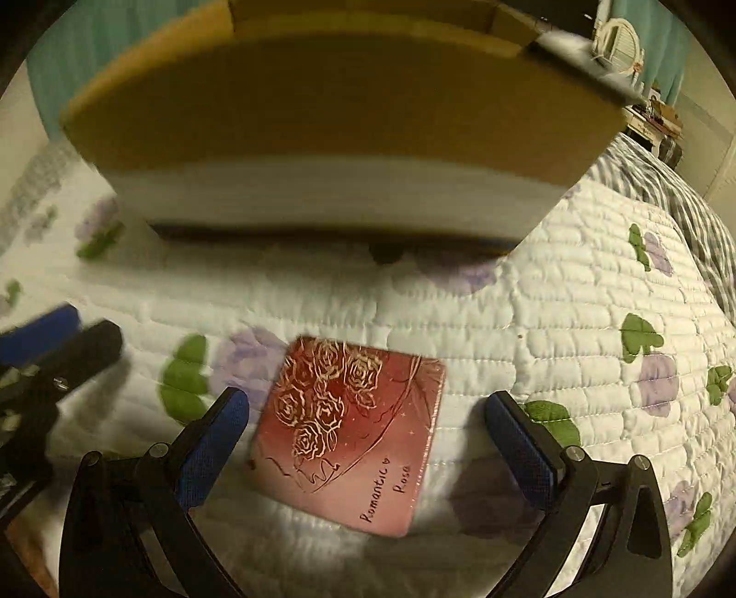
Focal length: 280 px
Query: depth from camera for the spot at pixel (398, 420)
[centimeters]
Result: 9.5
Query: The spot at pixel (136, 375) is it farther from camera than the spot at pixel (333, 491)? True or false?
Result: true
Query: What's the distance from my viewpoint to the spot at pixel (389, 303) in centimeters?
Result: 12.6
